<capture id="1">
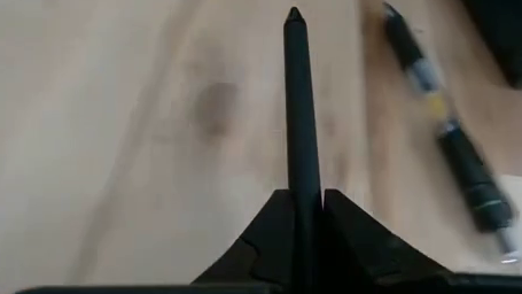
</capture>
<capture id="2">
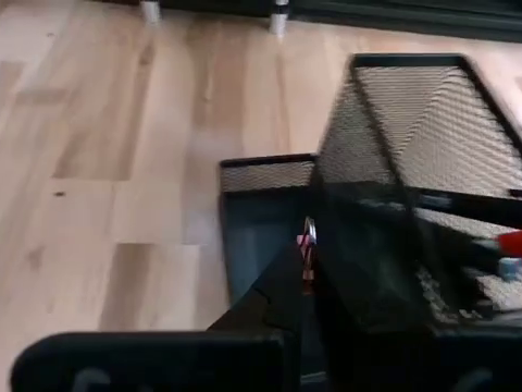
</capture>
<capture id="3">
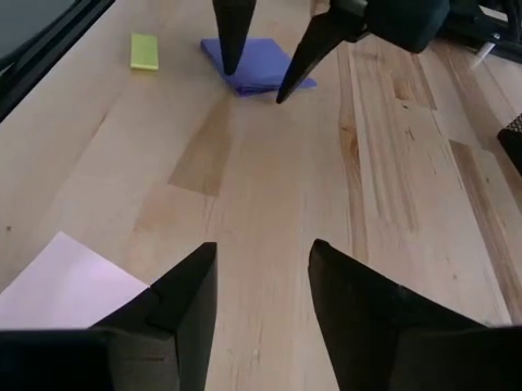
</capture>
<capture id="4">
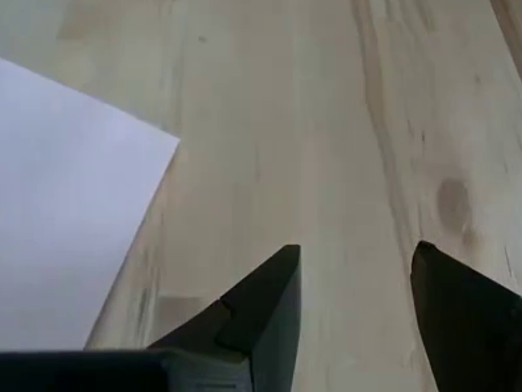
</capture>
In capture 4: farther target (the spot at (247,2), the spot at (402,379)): The spot at (247,2)
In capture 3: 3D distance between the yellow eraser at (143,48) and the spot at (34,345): 0.283 m
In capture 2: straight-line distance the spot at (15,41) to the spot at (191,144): 0.159 m
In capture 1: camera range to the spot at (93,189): 0.127 m
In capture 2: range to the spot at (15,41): 0.261 m
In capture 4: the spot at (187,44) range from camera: 0.179 m
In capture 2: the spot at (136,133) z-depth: 0.229 m
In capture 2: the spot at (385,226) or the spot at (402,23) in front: The spot at (385,226)
